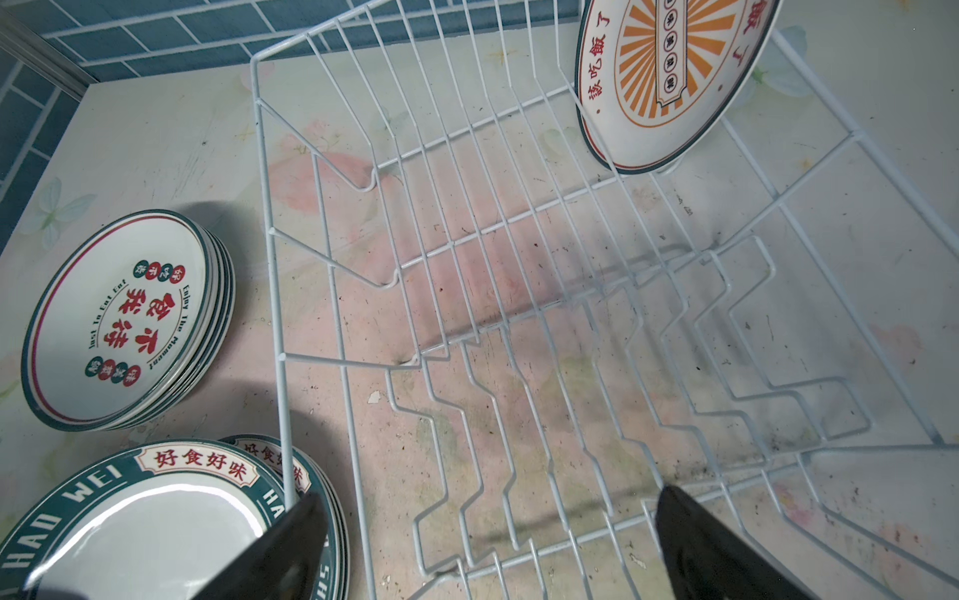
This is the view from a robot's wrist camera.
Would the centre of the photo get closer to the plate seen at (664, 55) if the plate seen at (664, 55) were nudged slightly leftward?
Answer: Yes
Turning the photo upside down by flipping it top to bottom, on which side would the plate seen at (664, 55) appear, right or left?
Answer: Right
